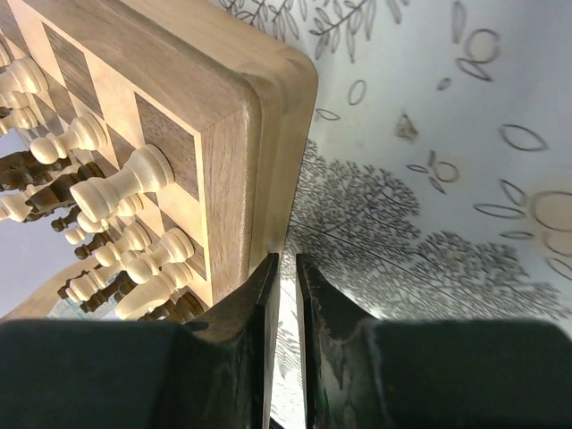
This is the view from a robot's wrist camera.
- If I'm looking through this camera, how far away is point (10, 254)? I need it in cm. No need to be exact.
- Roughly 51 cm.
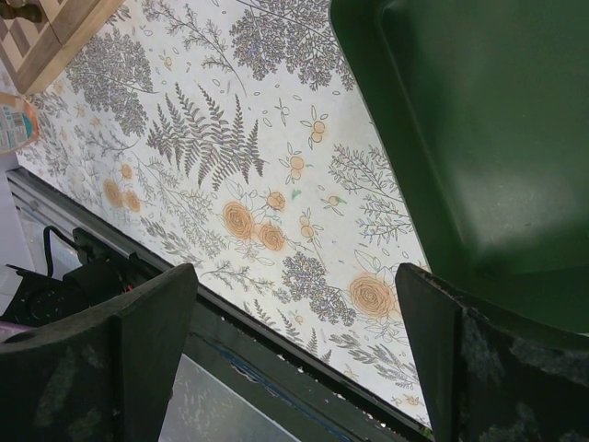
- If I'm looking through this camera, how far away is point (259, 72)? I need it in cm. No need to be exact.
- Roughly 28 cm.
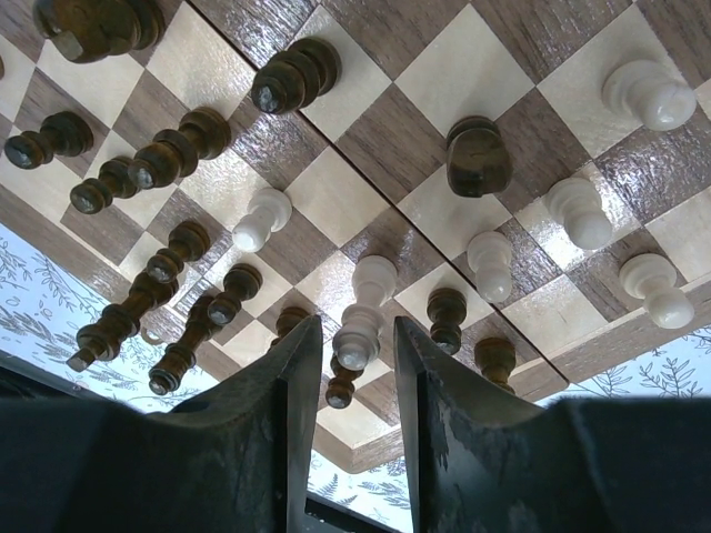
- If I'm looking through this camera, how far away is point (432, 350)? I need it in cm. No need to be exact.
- Roughly 11 cm.
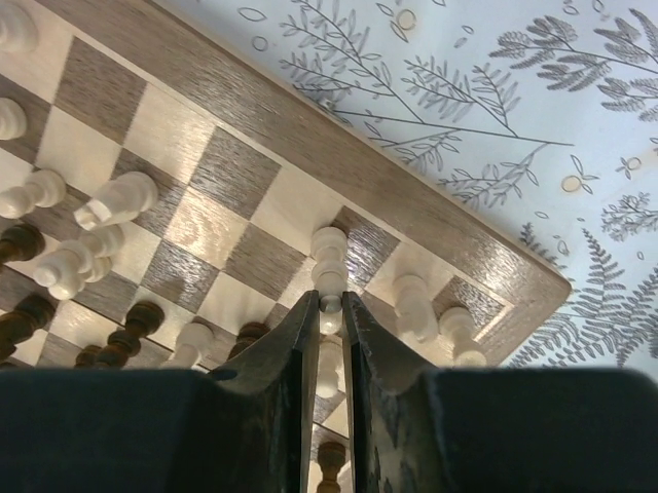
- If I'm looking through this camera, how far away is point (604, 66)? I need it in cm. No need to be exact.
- Roughly 17 cm.
